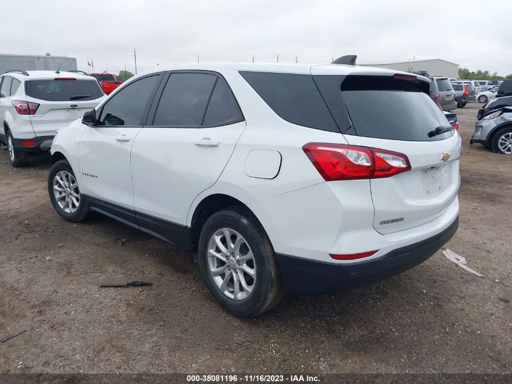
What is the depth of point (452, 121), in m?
6.52
